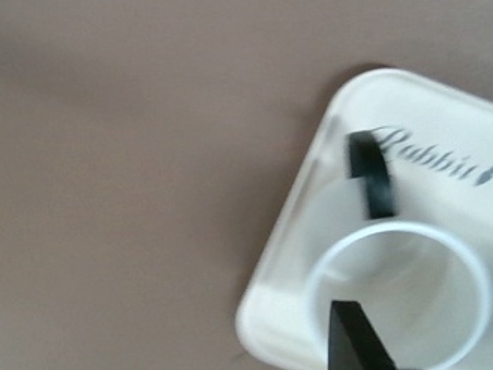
Should the end effector go left or right so it's aligned with the white cup?
With respect to the fingers, the white cup is located on the right.
Along the approach direction, how far is the white cup past the fingertips? Round it.
The axial distance from the jaws to the white cup is 0.20 m.
